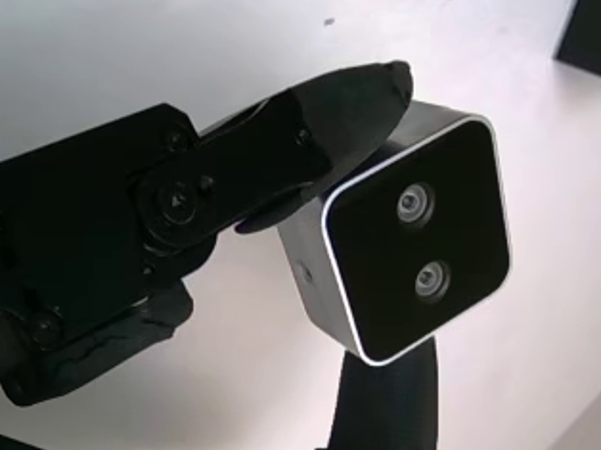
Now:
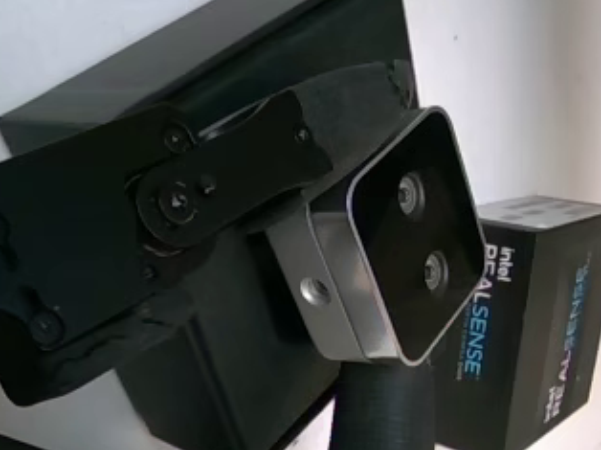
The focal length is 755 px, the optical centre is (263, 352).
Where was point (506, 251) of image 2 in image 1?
out of view
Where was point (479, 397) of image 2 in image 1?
out of view
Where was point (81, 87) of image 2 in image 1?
out of view
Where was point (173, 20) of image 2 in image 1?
out of view
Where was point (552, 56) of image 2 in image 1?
out of view
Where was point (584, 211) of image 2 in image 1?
out of view
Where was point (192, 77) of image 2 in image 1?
out of view
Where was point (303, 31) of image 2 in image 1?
out of view
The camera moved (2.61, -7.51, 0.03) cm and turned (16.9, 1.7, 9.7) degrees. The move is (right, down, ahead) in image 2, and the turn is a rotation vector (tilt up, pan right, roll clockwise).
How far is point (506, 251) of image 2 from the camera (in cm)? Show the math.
In image 1: out of view, so can't triangulate
Estimated depth ≈ 26.6 cm
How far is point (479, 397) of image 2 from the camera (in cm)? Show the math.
In image 1: out of view, so can't triangulate
Estimated depth ≈ 28.8 cm
